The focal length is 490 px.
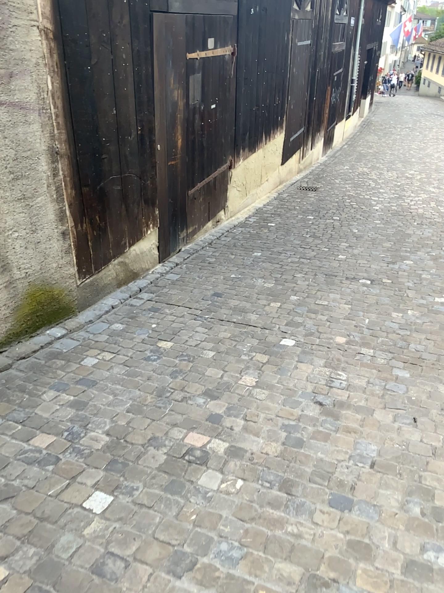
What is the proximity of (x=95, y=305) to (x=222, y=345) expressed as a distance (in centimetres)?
114

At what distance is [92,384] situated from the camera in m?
2.75

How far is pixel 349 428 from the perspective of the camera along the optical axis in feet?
7.95

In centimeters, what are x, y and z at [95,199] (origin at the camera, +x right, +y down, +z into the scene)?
(-90, -65, 352)

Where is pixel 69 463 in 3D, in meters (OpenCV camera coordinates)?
(-0.65, 0.74, 2.12)

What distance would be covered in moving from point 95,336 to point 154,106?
81.0 inches

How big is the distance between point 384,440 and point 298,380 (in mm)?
645

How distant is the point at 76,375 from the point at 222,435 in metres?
0.99

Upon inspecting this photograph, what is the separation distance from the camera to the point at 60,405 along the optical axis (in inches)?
100

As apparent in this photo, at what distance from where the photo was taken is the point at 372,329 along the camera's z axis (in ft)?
11.7

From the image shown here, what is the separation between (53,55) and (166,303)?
1884mm

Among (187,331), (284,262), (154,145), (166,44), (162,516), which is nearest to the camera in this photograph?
(162,516)

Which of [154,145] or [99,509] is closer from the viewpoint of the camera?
[99,509]

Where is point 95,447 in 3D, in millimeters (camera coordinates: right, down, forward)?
(-571, 709, 2230)

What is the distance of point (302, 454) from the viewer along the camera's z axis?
224cm

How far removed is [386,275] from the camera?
4.64m

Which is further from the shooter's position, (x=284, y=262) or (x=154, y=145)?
(x=284, y=262)

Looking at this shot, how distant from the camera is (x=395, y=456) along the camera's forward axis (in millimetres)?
2229

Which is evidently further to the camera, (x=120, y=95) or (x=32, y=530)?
(x=120, y=95)

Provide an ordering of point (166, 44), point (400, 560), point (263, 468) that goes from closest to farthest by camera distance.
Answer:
1. point (400, 560)
2. point (263, 468)
3. point (166, 44)

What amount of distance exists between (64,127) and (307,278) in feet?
8.12

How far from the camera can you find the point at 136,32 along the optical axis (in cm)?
371

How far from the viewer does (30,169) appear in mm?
2877
